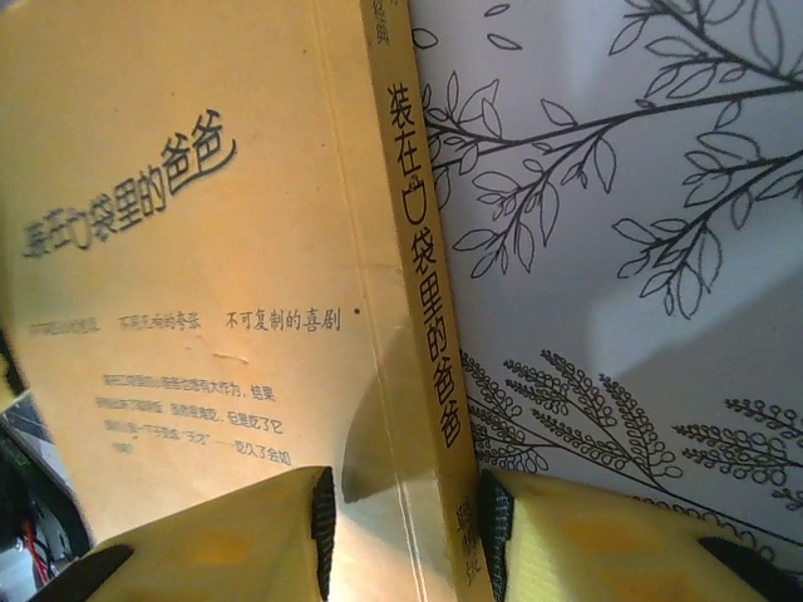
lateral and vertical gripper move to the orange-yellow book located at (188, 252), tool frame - 0.046 m to the left and 0.038 m up
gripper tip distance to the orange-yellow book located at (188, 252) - 0.065 m
